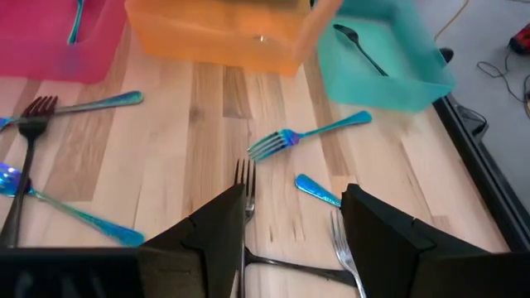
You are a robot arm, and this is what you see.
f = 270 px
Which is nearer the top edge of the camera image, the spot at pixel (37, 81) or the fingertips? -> the spot at pixel (37, 81)
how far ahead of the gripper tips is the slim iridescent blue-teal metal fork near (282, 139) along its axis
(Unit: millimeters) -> 221 mm
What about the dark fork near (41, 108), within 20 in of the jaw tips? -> yep
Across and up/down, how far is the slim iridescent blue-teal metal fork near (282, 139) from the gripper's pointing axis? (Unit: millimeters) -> right 7 mm / down 49 mm
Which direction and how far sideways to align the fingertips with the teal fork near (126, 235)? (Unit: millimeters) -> left 146 mm
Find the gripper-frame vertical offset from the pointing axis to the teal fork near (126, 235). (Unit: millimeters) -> down 110 mm
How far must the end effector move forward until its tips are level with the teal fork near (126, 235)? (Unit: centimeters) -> 11.3 cm
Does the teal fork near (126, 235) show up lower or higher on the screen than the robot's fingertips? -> lower
